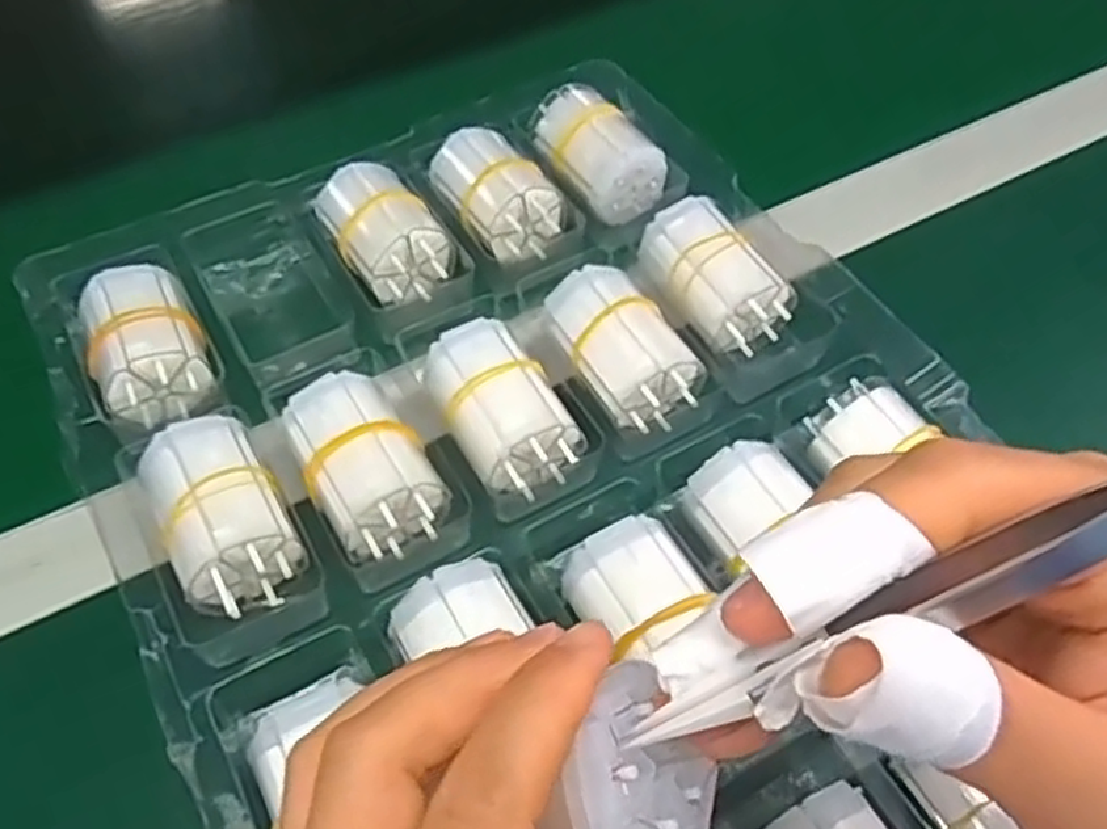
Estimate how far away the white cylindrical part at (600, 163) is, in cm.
43.3
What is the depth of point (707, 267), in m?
0.36
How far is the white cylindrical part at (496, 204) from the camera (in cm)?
41.6
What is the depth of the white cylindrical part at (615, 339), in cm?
36.2
